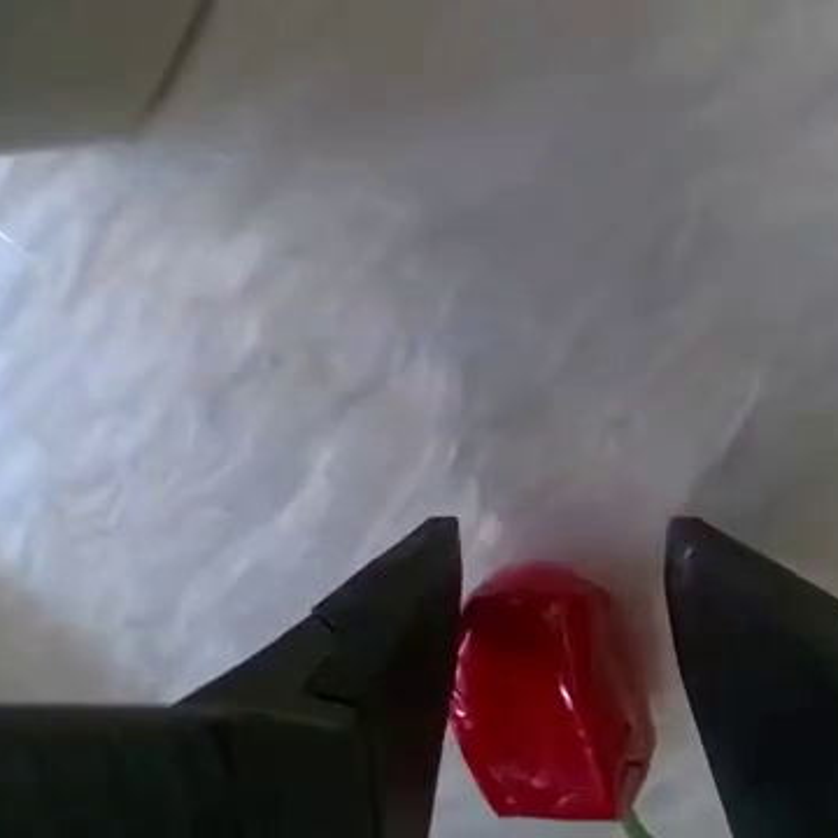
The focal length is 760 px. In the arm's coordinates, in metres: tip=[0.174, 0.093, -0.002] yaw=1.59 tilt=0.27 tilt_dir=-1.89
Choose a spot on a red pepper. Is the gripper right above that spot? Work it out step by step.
Red pepper: at (552, 725)
Going straight down, the gripper lands at: (585, 528)
Error right in the image ~ -0.001 m
Error up in the image ~ -0.025 m
Image right, in the arm's axes = (cos(yaw), sin(yaw)) = (cos(1.59), sin(1.59)) = (-0.019, 1.000)
Image up, in the arm's axes = (-sin(yaw), cos(yaw)) = (-1.000, -0.019)
Move = error right * image right + error up * image up = -0.001 * (-0.019, 1.000) + (-0.025) * (-1.000, -0.019) = (0.025, -0.001) m
Goal = tip + move = (0.174, 0.093) + (0.025, -0.001) = (0.199, 0.092) m
Length of the move = sqrt(0.025**2 + (-0.001)**2) = 0.025 m
Lined up (within 0.02 m)? 0.025 >= 0.02, so no
